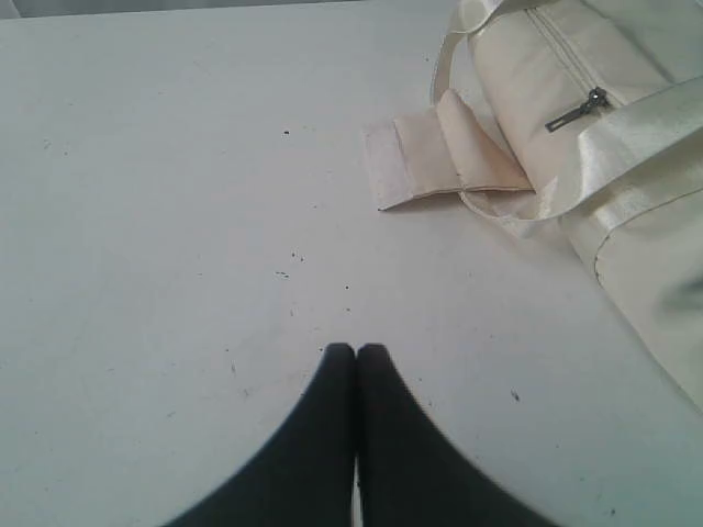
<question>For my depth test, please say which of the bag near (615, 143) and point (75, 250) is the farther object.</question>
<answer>point (75, 250)</answer>
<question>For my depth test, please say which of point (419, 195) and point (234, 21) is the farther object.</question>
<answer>point (234, 21)</answer>
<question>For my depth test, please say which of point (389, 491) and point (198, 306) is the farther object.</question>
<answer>point (198, 306)</answer>
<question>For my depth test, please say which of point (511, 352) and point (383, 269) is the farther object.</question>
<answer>point (383, 269)</answer>
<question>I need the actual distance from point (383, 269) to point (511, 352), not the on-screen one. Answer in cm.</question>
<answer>8.7 centimetres</answer>
